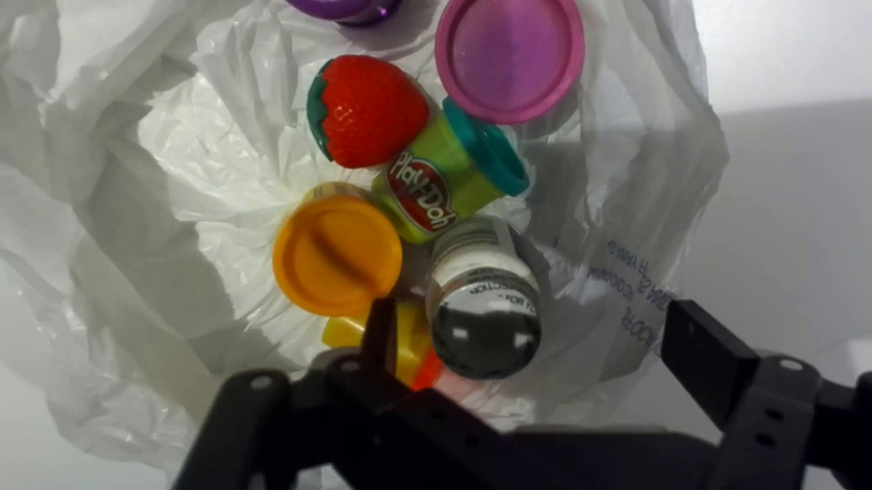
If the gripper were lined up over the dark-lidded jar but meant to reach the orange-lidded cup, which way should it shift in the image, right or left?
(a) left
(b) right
(a) left
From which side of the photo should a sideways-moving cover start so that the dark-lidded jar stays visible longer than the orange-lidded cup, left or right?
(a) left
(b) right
(a) left
